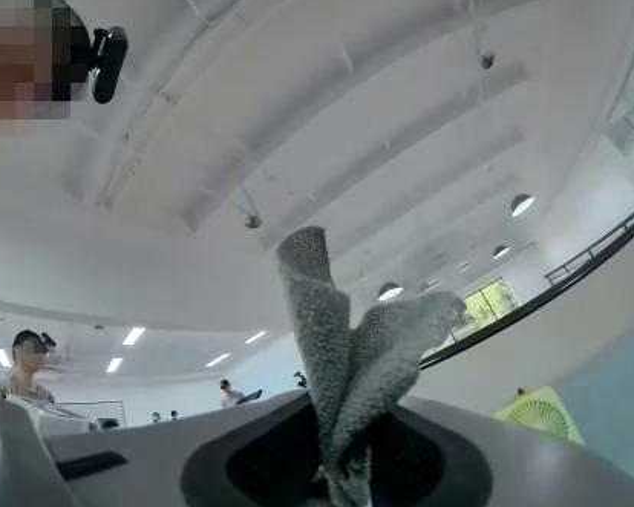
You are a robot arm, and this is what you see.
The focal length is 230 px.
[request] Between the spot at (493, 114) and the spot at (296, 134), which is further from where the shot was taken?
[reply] the spot at (493, 114)
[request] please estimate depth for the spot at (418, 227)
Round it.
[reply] 5.1 m
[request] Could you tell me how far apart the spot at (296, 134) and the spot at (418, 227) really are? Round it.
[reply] 3.8 m
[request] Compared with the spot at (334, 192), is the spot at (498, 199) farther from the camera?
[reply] yes
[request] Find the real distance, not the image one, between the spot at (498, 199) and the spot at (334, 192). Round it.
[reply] 4.4 m
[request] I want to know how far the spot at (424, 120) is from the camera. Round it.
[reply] 3.0 m
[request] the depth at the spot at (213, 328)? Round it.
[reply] 2.8 m
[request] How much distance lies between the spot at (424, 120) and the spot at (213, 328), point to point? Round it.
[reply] 4.2 m
